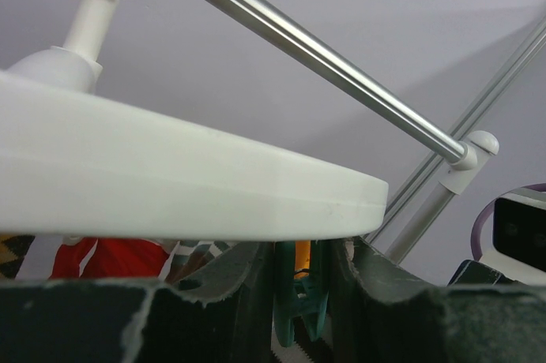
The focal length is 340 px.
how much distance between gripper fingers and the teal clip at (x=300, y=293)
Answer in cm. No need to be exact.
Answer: 4 cm.
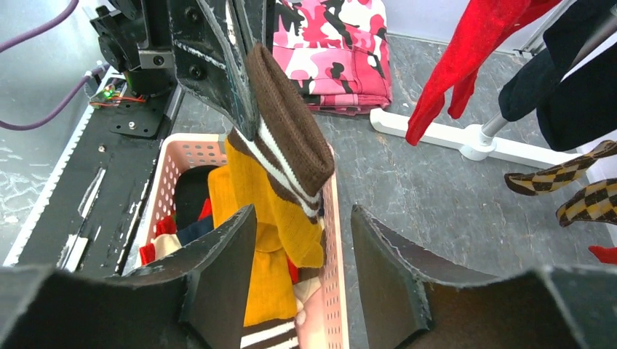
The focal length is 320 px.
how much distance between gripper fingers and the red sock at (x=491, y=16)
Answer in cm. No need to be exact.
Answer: 17 cm.
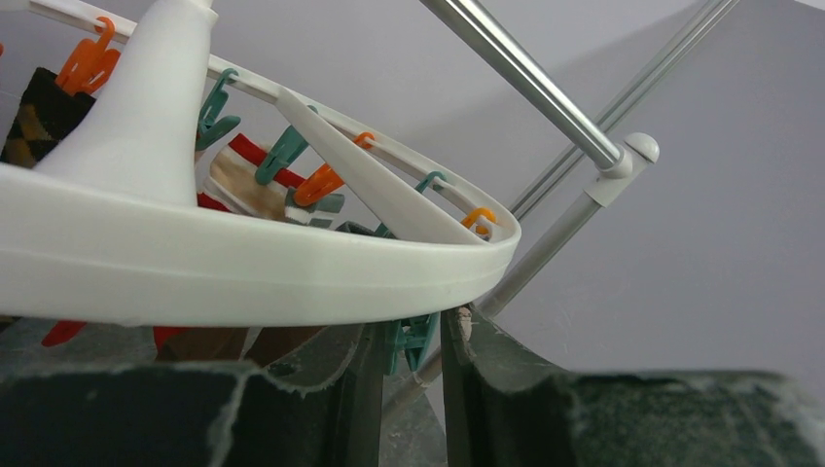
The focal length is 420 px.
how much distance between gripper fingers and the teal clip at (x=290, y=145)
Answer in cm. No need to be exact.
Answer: 22 cm.
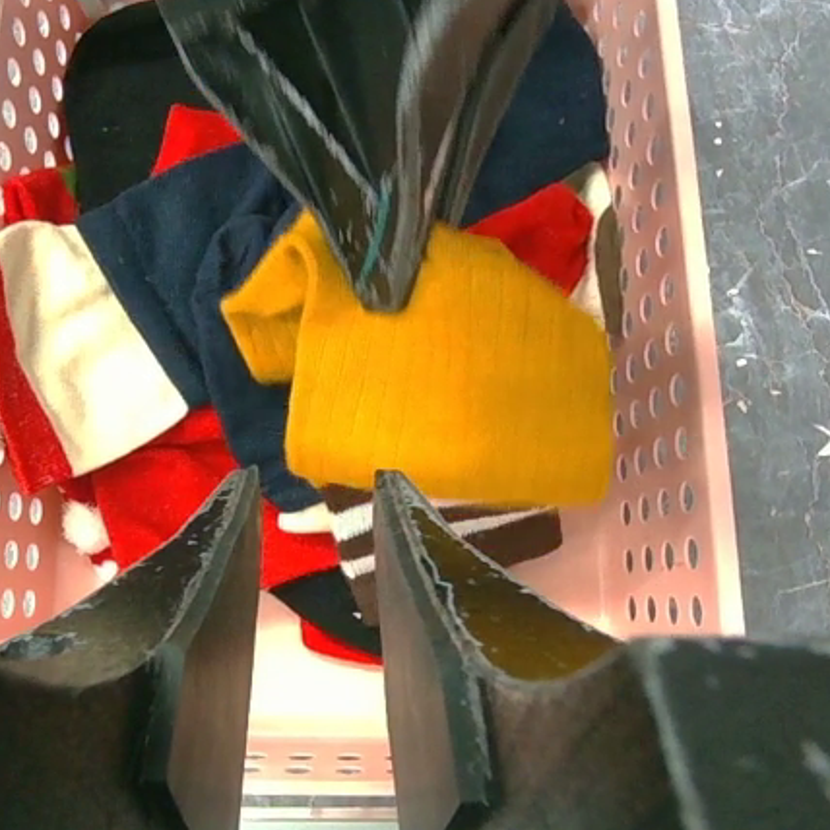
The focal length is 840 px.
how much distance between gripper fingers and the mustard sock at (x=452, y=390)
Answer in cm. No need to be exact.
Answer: 6 cm.
